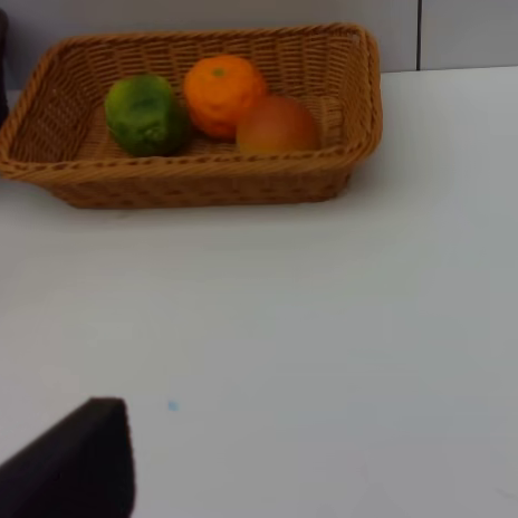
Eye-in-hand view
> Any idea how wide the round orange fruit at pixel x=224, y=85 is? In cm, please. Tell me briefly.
Around 6.0 cm, I'd say.
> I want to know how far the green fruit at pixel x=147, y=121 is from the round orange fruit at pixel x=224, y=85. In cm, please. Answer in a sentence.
I'd say 6.9 cm.
